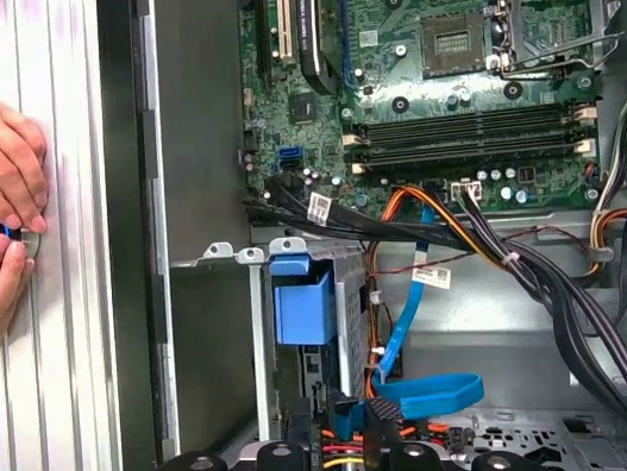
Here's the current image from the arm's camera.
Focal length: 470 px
**Estimate how far the point at [606, 51] lies from the blue bracket at pixel [302, 307] in the physical scene. Report lengths in centimetres. Number only.**
25.0

**The point at [606, 51] vs the blue bracket at pixel [302, 307]: is the first one farther from the camera? Yes or no?**
yes

**distance from camera to the point at [226, 49] (centimetres)? Number only.**
34.3

**I need to know: is the point at [532, 359] nearer the camera than the point at [427, 263] is? Yes or no?**
no

**What distance separates the point at [359, 320] from the camera (centimetres)? Number only.**
26.1

